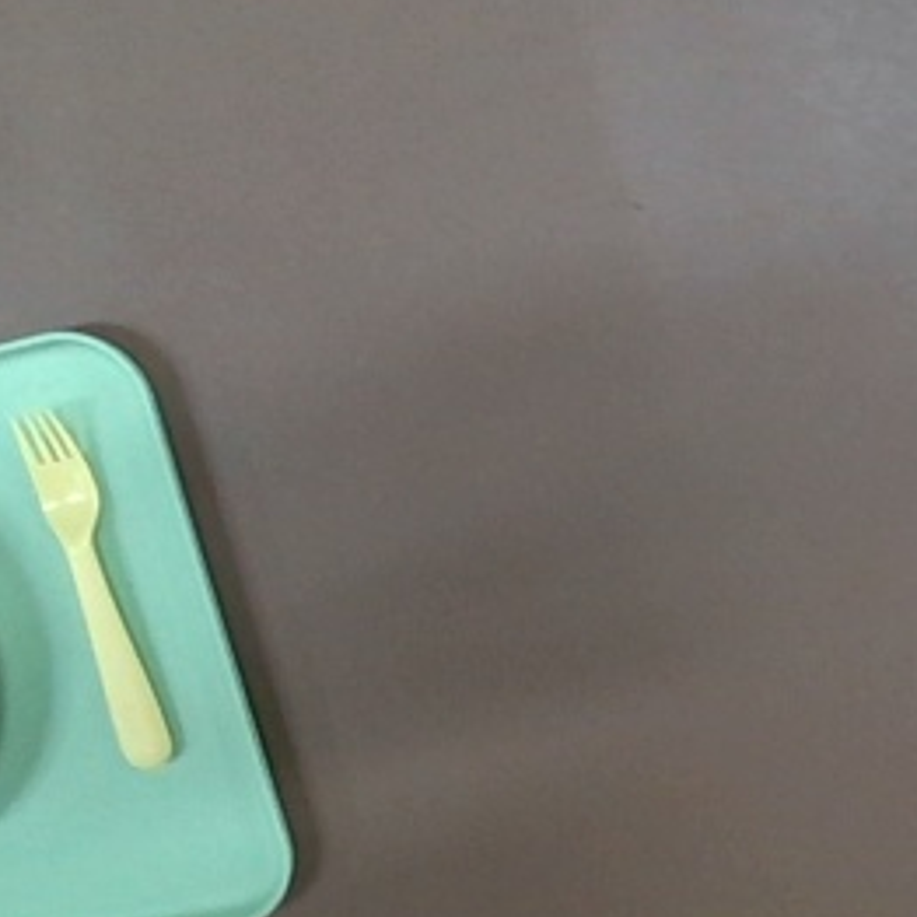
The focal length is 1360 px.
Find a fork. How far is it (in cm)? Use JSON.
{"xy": [64, 481], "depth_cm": 55.3}
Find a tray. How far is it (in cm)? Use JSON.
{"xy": [71, 852], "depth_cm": 59.4}
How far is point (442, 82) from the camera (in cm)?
51.2
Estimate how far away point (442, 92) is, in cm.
51.3
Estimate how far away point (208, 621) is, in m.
0.566
